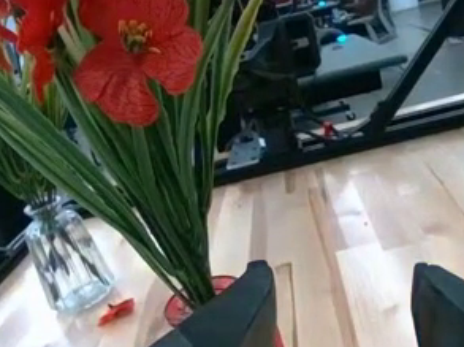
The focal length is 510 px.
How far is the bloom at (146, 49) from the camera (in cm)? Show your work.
Real size ≈ 2.5 cm
Edge pixels: (96, 46), (198, 53)
Size in pixels = √((198 - 96)² + (53 - 46)²) = 102 px
Distance from the camera = focal length · real size / size in pixels = 510 · 2.5 / 102 = 12.5 cm
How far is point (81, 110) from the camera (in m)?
0.144
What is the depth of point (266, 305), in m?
0.087
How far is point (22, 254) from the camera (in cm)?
67.2
